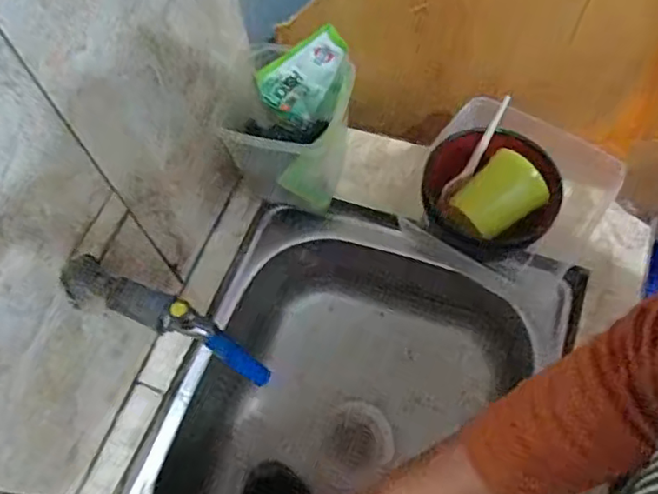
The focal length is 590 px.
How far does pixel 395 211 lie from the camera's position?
73.9cm

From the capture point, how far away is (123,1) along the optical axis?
45.5 centimetres

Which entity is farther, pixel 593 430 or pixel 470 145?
pixel 470 145

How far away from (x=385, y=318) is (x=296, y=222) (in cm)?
17.9

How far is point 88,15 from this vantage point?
0.421 meters

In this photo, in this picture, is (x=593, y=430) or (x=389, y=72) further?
(x=389, y=72)

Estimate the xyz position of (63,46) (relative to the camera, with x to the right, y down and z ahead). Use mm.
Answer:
(-183, -138, 408)

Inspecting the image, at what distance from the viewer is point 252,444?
2.415ft

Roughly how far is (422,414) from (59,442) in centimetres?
43.2

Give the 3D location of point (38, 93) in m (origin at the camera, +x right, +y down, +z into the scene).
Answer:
(-0.197, -0.104, 0.402)

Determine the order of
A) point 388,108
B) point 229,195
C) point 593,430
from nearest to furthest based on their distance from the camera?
1. point 593,430
2. point 229,195
3. point 388,108

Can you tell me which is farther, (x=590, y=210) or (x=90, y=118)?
(x=590, y=210)

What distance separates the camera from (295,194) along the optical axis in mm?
693

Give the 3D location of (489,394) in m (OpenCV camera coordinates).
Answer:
(0.205, 0.188, 0.757)

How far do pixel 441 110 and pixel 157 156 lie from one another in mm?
438

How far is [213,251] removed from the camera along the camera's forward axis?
739 mm

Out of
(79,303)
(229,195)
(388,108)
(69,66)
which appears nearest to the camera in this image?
(69,66)

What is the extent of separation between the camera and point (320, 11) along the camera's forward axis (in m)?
0.669

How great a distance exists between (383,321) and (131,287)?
396 millimetres

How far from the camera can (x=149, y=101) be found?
1.722ft

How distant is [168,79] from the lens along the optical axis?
541 mm

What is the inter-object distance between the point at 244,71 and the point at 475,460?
1.567 ft

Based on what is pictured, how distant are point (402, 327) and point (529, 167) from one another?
0.920 ft
